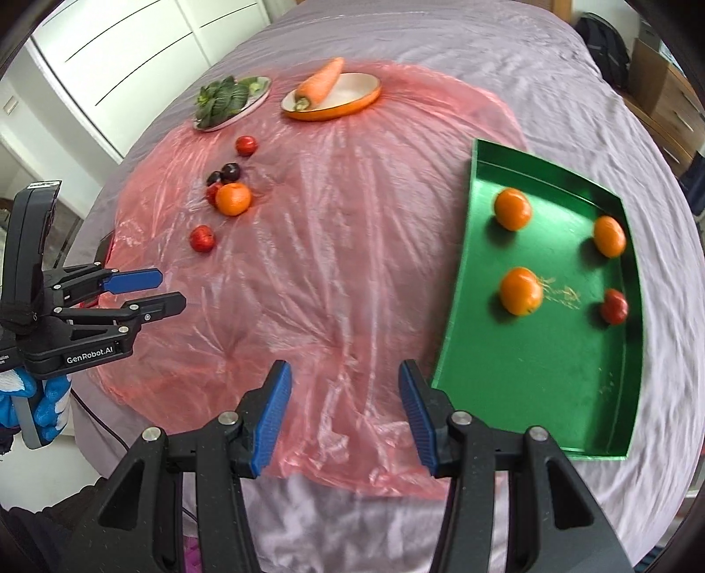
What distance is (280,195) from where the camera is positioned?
290mm

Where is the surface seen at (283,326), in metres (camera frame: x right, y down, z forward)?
(-0.053, 0.027, 0.233)

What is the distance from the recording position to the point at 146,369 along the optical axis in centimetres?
25.0

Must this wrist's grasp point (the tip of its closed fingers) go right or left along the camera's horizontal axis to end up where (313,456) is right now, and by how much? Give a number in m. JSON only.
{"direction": "left", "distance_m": 0.024}

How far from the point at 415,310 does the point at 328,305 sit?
7.3 centimetres

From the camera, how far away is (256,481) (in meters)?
0.192

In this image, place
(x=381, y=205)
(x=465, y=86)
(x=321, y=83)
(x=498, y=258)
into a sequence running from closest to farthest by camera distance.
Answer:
(x=498, y=258) → (x=381, y=205) → (x=465, y=86) → (x=321, y=83)

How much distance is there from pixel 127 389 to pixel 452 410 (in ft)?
1.194

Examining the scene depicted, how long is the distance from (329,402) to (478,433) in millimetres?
143

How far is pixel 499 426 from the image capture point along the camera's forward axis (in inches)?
6.76

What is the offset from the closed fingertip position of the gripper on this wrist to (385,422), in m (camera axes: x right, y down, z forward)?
(0.031, 0.060, 0.060)

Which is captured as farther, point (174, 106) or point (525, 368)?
point (174, 106)

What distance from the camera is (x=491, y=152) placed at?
0.248 meters

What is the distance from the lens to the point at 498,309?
0.676ft

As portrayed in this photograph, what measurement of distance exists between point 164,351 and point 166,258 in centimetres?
13.1

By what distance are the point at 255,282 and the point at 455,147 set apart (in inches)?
11.00

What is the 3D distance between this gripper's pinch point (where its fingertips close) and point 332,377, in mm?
81

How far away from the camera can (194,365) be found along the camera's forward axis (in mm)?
240

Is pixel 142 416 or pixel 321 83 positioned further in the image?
pixel 321 83

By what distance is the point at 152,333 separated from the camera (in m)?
0.265

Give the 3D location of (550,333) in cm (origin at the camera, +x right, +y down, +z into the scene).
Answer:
(18.3, 3.4, 18.8)

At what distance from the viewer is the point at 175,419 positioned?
222 mm

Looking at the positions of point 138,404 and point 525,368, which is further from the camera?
point 138,404

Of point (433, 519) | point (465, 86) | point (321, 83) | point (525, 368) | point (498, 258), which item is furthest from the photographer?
point (321, 83)

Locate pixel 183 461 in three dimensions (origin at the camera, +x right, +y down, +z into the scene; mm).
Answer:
(-50, 52, 62)

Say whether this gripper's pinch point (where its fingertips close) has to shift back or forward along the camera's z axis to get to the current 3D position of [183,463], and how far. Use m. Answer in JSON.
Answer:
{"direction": "back", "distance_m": 0.067}

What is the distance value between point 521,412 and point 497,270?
0.415 ft
